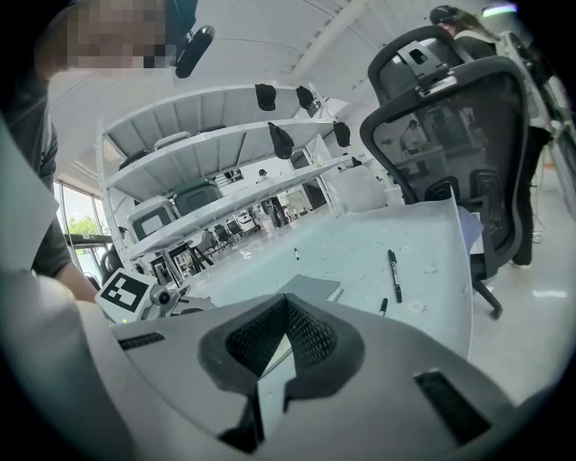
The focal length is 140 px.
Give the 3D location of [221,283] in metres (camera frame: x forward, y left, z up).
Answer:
(0.594, 0.317, -0.252)

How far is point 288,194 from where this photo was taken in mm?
3951

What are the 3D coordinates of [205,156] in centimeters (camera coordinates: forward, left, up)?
(86.3, 61.8, 55.1)

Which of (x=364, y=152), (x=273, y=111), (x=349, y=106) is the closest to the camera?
(x=273, y=111)

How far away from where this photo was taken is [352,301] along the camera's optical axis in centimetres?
21.2

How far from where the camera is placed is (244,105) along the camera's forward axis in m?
0.99

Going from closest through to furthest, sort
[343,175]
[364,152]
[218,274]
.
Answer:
[218,274] < [343,175] < [364,152]

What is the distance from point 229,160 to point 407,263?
1.39 m

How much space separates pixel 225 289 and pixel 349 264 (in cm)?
46.9

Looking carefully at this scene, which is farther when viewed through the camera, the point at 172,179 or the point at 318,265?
the point at 172,179

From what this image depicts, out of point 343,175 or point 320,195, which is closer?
point 343,175

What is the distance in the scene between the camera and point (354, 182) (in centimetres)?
109.5

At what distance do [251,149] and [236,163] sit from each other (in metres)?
0.23

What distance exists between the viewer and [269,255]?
0.67m

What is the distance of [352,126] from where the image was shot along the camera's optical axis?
12.757ft

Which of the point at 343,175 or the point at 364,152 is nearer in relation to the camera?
the point at 343,175

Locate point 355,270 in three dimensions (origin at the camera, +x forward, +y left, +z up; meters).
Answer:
(0.284, -0.152, -0.090)

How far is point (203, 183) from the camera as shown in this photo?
2.460 feet

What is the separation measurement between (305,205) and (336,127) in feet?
9.52

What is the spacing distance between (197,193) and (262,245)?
21.98 inches

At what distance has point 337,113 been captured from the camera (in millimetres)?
3250

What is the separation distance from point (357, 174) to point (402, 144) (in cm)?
93.6

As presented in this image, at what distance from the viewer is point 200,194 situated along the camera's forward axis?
2.450ft
